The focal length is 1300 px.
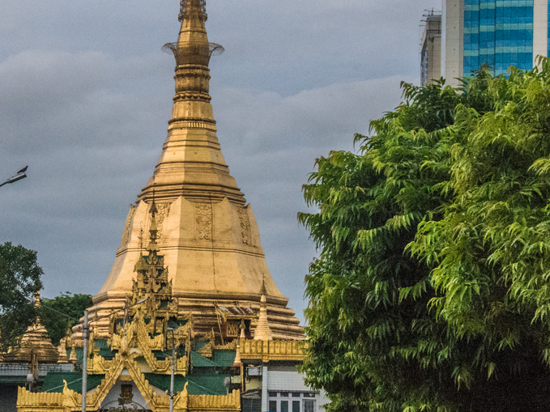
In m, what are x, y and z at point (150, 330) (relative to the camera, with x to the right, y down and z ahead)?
(-6.02, 6.03, 62.70)

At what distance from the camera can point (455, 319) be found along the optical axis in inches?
615

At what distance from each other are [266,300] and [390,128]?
166 feet

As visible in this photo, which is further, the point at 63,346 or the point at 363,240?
the point at 63,346

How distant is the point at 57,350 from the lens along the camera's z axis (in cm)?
7384

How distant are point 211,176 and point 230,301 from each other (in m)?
9.24

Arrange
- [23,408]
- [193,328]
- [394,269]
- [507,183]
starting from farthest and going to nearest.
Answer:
1. [193,328]
2. [23,408]
3. [394,269]
4. [507,183]

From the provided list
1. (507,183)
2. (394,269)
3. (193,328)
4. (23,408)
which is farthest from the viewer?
(193,328)

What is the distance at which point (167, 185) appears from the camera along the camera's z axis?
7788 centimetres

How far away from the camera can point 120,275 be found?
7706 centimetres

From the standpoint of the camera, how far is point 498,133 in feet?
52.3

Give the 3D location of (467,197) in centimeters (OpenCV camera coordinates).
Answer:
(234, -11, 1612)

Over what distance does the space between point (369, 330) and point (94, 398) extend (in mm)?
37892

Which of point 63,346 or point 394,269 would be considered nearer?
point 394,269

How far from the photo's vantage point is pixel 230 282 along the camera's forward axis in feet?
242

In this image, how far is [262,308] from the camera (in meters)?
66.2

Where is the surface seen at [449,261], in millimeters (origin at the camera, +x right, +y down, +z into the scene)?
(2042, 646, 15450)

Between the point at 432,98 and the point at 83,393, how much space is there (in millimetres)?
25659

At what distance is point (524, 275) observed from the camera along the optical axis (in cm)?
1434

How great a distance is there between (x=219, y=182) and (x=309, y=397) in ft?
82.3

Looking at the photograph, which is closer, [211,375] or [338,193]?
[338,193]

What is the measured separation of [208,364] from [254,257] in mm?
16807

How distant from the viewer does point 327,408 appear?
3875 centimetres
